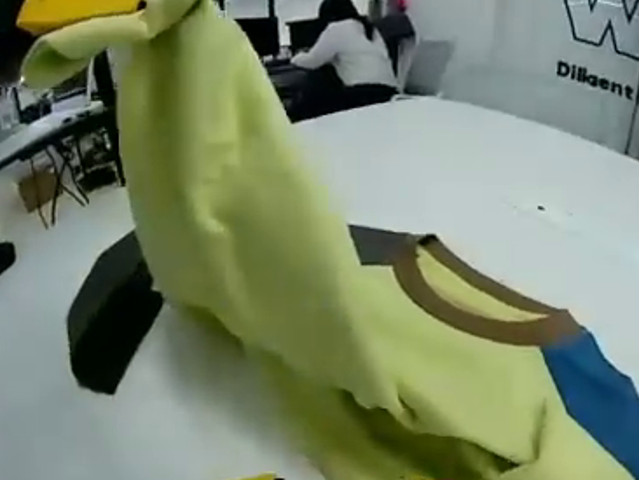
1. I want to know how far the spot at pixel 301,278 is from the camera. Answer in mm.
about 139 millimeters
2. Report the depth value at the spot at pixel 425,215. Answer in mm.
about 339 millimeters
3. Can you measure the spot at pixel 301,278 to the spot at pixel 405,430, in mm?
about 86 millimeters
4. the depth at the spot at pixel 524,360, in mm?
about 180 millimeters
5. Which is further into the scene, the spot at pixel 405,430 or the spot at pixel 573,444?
the spot at pixel 405,430
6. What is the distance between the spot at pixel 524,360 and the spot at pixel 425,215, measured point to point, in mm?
about 184 millimeters
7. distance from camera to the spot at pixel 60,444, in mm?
about 147 millimeters
